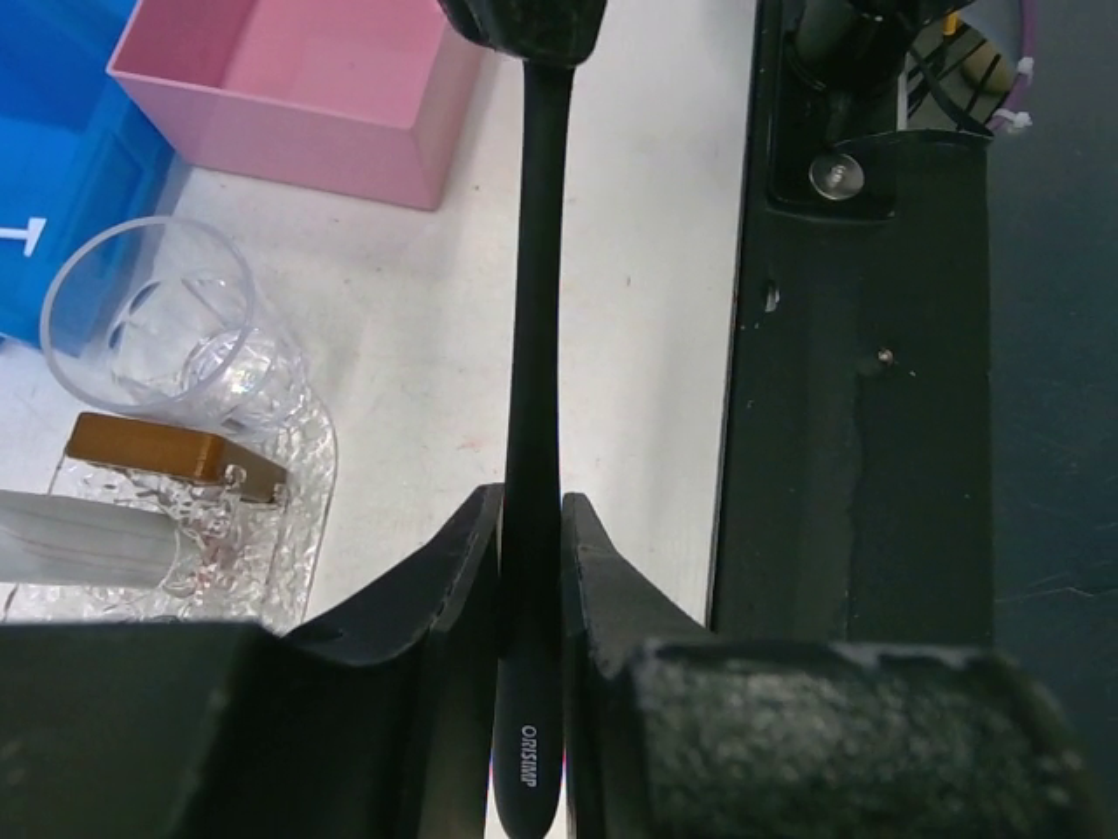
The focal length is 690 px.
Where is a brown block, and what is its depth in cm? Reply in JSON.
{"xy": [166, 455], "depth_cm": 26.2}
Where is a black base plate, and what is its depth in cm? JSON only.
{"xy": [856, 439], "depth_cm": 34.8}
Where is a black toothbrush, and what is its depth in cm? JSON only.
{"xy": [533, 332], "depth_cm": 10.9}
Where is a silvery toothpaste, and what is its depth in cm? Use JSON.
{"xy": [79, 539], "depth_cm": 21.3}
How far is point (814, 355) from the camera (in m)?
0.36
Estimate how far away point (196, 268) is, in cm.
36.5
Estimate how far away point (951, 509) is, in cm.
34.0
